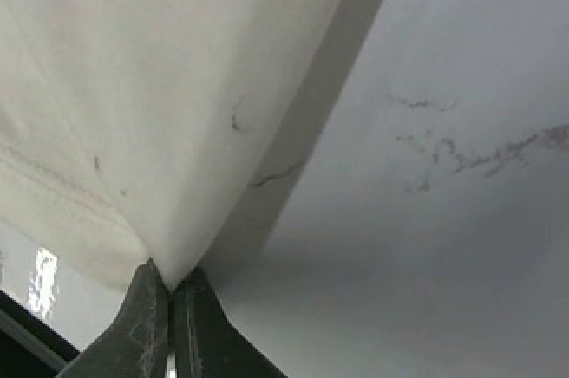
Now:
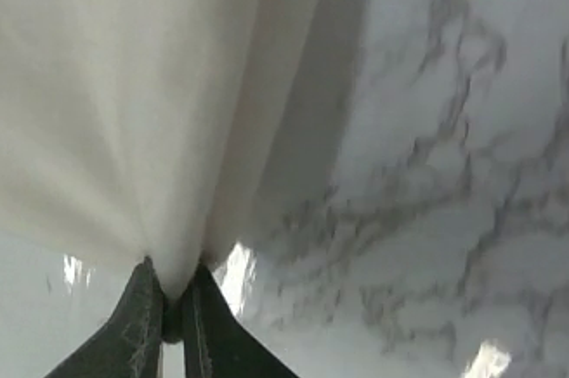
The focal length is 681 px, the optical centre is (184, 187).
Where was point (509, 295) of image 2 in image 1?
out of view
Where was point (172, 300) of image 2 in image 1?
on the gripper
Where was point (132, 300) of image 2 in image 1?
on the gripper
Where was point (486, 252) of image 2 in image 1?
out of view
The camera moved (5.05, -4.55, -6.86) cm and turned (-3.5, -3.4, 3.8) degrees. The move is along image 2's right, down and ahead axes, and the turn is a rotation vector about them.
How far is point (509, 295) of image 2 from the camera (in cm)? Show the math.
In image 1: out of view, so can't triangulate
Depth by eye ≈ 12.2 cm
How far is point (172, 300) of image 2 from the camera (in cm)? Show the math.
In image 1: it moves with the camera, so can't triangulate
Depth by eye ≈ 13.5 cm
